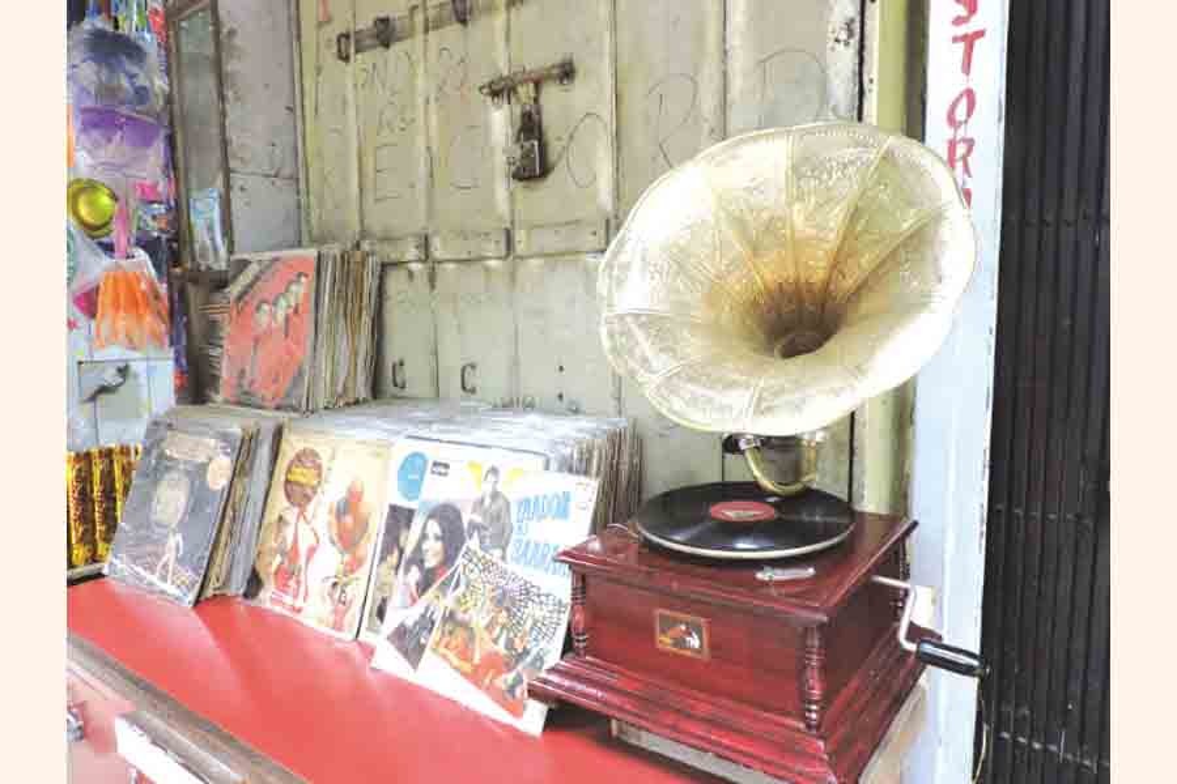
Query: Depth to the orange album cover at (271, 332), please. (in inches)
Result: 68.3 in
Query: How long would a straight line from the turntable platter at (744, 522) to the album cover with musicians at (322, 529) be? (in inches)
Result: 30.1 in
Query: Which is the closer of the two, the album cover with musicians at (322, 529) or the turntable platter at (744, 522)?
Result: the turntable platter
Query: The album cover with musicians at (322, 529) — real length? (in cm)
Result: 31.5 cm
